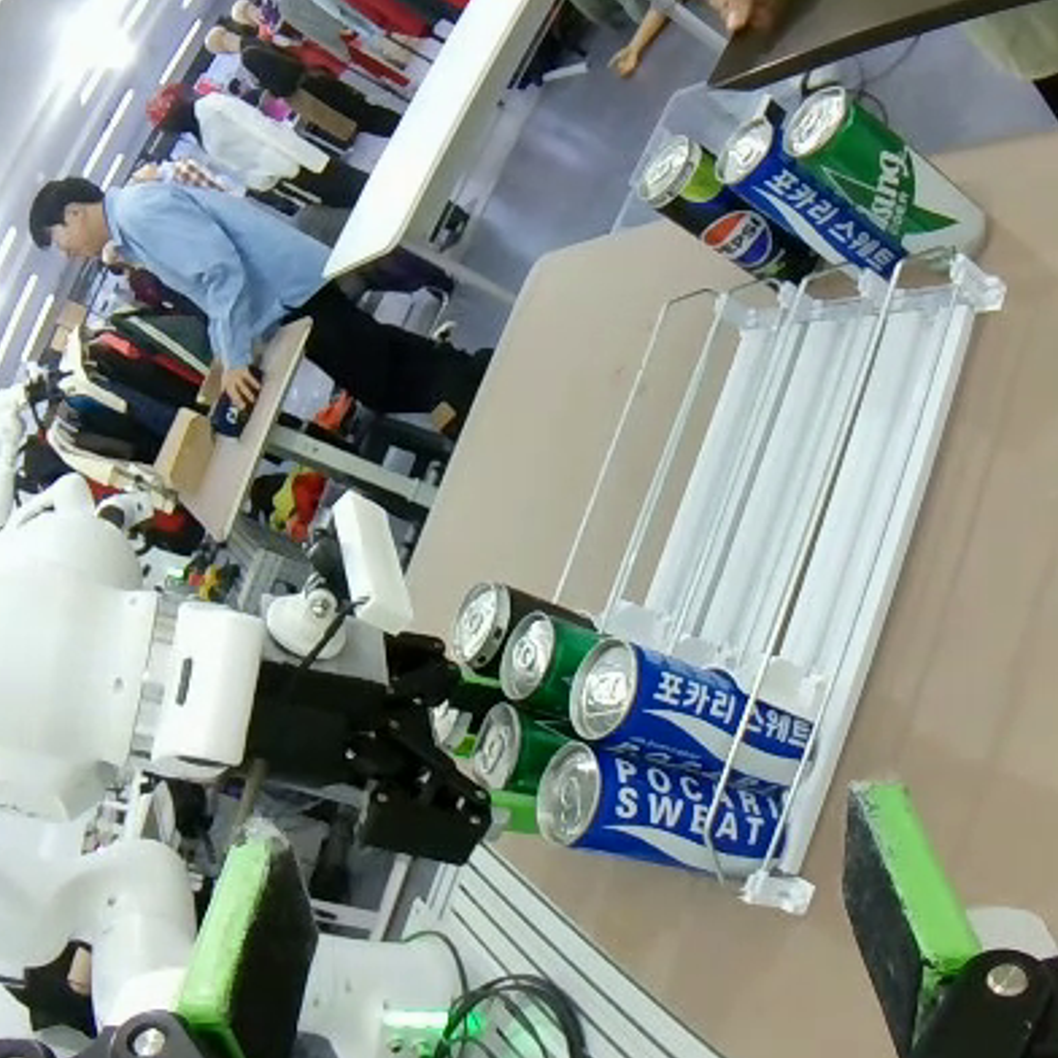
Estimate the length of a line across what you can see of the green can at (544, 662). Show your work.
Real size ≈ 5.2 cm
Endpoints: (525, 709), (561, 622)
Size in pixels = √((561 − 525)² + (709 − 622)²) = 94 px
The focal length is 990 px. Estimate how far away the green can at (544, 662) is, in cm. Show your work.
Distance = focal length × real size ÷ size in pixels = 990 × 5.2 ÷ 94 = 54.8 cm
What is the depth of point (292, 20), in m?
3.88
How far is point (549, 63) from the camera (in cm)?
424.6
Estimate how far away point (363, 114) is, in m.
4.00
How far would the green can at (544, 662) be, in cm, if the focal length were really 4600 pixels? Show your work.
Distance = focal length × real size ÷ size in pixels = 4600 × 5.2 ÷ 94 = 254.5 cm
